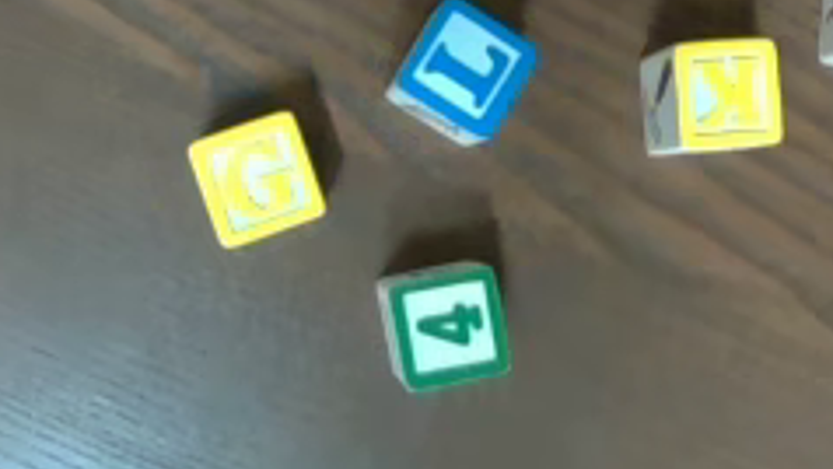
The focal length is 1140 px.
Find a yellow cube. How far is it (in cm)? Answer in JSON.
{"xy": [253, 176], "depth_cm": 30.8}
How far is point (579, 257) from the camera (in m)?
0.348
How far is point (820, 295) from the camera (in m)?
0.356
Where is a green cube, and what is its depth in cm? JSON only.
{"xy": [442, 309], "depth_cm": 31.4}
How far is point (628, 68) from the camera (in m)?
0.349
